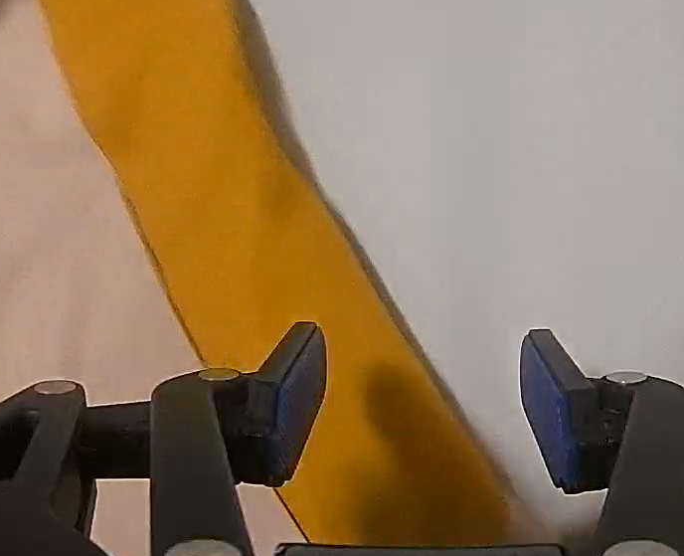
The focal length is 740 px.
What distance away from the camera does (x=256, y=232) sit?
25.1 centimetres

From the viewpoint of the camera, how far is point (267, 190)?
0.254m

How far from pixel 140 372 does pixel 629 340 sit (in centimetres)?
16.1

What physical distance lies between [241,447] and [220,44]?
221mm

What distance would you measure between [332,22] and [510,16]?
0.247ft

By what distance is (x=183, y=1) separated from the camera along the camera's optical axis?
0.999ft

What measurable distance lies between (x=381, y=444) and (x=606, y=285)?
0.088 meters

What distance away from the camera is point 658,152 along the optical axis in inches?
9.42

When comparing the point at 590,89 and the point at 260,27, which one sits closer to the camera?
the point at 590,89

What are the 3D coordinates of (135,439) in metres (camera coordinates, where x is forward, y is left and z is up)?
(0.091, 0.026, -0.021)

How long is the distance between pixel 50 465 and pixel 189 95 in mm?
223

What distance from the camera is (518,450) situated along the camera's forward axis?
0.710 ft

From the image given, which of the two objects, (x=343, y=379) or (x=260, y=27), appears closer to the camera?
(x=343, y=379)

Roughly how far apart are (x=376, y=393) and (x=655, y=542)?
0.164 metres

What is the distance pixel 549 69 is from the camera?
0.864 feet

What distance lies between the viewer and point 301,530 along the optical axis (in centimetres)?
21.5

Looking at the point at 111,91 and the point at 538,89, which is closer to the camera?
the point at 538,89

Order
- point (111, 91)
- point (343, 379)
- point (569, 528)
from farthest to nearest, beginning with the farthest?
1. point (111, 91)
2. point (343, 379)
3. point (569, 528)

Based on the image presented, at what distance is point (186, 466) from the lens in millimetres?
78

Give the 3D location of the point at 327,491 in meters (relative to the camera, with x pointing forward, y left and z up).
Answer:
(0.217, 0.005, -0.064)

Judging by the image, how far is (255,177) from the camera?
0.841ft

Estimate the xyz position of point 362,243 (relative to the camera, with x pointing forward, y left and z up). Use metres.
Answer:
(0.258, -0.007, 0.012)

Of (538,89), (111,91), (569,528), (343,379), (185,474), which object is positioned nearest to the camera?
(185,474)
